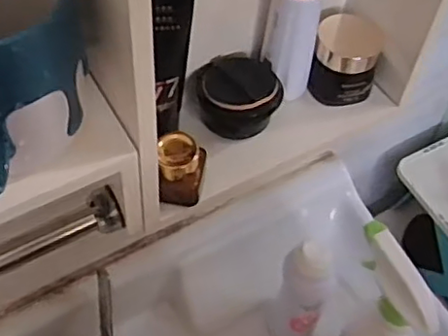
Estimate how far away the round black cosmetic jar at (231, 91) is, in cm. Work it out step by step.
Endpoints: (191, 91), (283, 91)
Real size ≈ 6.9 cm
Apparent size = 283 - 191 = 92 px
Focal length ≈ 620 px
Depth = focal length · real size / apparent size = 620 · 6.9 / 92 = 46.5 cm
